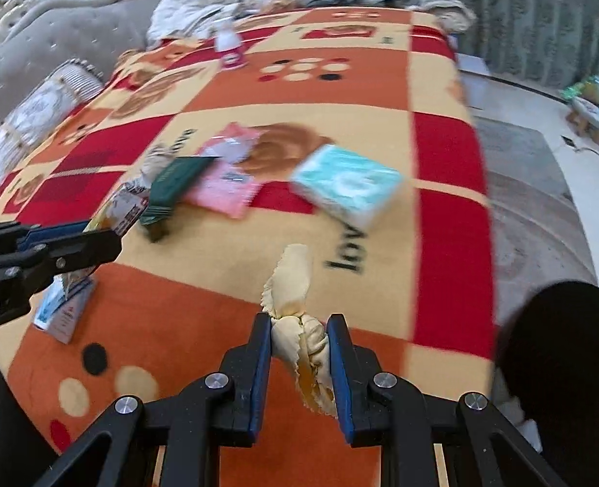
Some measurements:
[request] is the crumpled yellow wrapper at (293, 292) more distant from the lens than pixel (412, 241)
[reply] No.
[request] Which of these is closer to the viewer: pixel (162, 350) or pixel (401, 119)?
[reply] pixel (162, 350)
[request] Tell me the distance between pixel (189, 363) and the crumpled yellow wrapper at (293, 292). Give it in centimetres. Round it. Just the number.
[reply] 11
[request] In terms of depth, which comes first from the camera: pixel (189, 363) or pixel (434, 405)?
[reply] pixel (434, 405)
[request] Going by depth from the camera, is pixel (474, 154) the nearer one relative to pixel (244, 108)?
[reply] Yes.
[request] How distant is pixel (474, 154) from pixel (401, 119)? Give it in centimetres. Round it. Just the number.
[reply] 9
